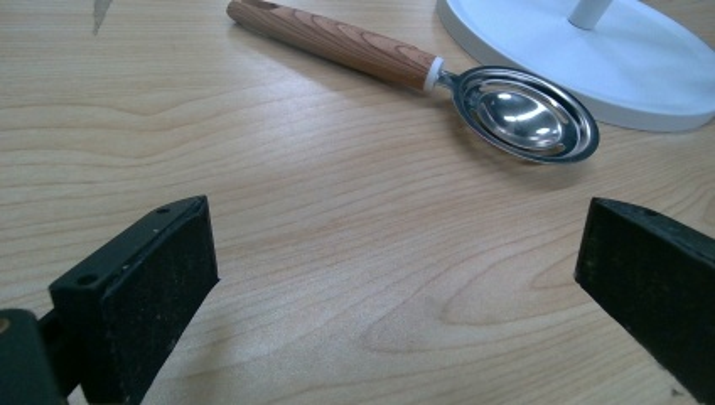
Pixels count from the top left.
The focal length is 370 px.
Question: Of pixel column 211, row 140 and pixel column 299, row 378, which has the smaller depth?
Answer: pixel column 299, row 378

Question: What is the distance between the camera and pixel column 326, row 336?
Answer: 11.0 cm

Question: Estimate how far from the lens pixel column 634, row 140 is.
Answer: 20.2 cm

